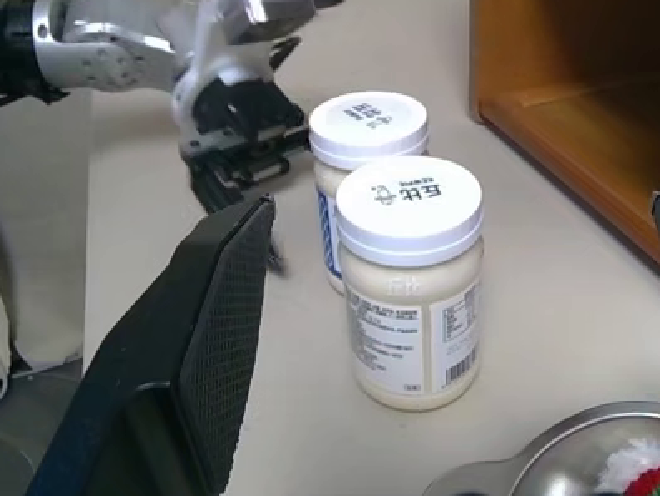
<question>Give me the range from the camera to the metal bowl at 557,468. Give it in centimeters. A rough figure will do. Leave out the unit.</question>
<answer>20</answer>
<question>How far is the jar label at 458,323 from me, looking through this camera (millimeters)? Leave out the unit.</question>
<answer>237</answer>
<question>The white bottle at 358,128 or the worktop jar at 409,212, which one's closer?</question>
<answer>worktop jar</answer>
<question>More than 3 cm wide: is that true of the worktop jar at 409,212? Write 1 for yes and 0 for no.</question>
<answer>1</answer>
